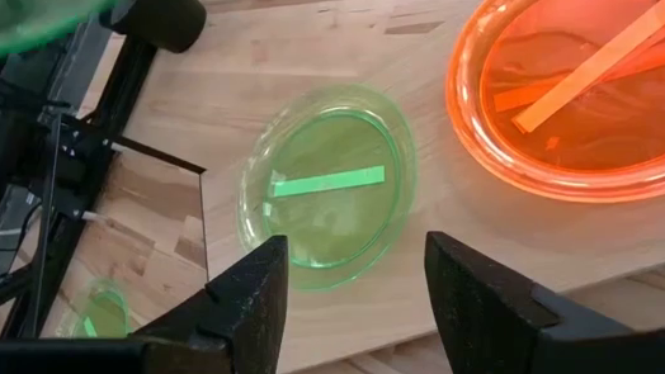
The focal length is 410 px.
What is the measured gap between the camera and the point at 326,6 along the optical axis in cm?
44.5

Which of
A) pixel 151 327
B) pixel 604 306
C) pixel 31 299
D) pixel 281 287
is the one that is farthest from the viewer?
pixel 31 299

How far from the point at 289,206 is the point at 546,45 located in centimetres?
20.8

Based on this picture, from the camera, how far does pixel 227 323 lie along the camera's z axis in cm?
6.1

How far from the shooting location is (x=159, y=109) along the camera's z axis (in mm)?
573

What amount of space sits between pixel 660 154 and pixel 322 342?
222mm

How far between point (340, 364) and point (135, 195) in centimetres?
37.4

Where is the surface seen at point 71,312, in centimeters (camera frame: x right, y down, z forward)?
(-35.5, 17.1, 54.6)

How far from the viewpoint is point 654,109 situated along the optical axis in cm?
21.3

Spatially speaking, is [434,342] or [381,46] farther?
[381,46]

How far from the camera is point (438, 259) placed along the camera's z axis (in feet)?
0.308

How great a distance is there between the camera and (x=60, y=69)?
3.292m

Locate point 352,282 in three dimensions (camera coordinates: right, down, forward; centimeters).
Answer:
(1.3, 6.5, 28.1)

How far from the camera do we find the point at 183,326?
0.196 ft

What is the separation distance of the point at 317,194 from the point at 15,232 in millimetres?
692

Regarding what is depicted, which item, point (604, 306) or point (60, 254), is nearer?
point (604, 306)

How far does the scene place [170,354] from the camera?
0.134 ft

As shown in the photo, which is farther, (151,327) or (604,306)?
(604,306)

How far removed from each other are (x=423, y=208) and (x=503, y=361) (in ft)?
0.664

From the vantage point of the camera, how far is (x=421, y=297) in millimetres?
254

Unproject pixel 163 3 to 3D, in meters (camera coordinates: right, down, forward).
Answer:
(-0.215, -0.234, 0.509)

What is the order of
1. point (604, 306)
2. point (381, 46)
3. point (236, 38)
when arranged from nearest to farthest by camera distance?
1. point (604, 306)
2. point (381, 46)
3. point (236, 38)

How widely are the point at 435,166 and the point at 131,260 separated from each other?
40.9 cm
